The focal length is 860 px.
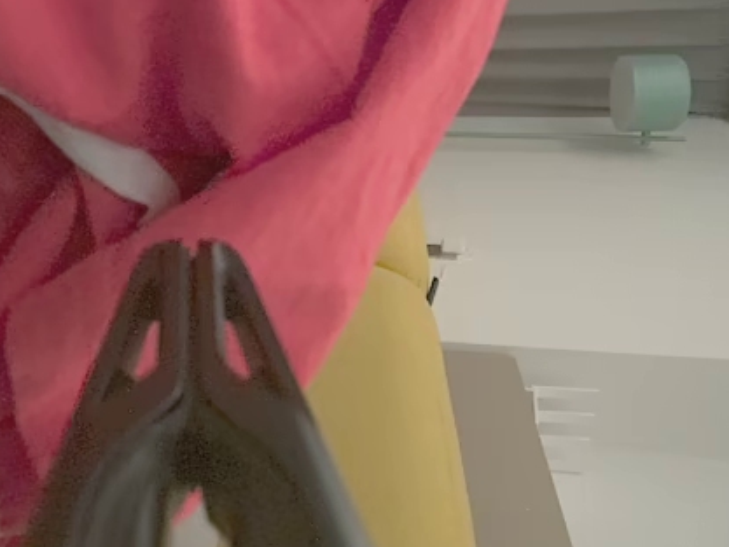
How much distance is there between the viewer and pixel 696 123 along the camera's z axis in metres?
3.805

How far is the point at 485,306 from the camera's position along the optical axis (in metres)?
2.290

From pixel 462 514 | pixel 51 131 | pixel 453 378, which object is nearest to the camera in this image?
pixel 51 131

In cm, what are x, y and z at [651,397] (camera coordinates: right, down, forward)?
(64.5, 28.1, 217.8)

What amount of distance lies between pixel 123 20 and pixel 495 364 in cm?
200.1

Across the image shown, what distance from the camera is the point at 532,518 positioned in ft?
5.386

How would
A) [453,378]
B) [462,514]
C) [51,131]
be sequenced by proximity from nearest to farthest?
[51,131]
[462,514]
[453,378]

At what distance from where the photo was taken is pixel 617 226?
2.815 m

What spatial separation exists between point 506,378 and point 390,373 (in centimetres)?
65.4

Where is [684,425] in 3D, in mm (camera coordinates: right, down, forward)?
(726, 348, 2210)

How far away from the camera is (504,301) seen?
233.1cm

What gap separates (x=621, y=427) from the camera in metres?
2.209

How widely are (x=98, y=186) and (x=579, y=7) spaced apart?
12.345ft

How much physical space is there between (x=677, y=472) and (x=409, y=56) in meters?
2.235

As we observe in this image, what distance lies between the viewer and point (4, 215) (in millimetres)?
124

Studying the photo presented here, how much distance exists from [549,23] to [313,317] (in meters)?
3.719

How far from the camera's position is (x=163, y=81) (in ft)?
0.397

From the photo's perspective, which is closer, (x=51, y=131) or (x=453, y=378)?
(x=51, y=131)

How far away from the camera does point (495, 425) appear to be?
187.9cm

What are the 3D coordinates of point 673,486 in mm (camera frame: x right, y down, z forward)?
(684, 479, 2161)

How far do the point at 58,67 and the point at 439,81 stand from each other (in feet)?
0.227
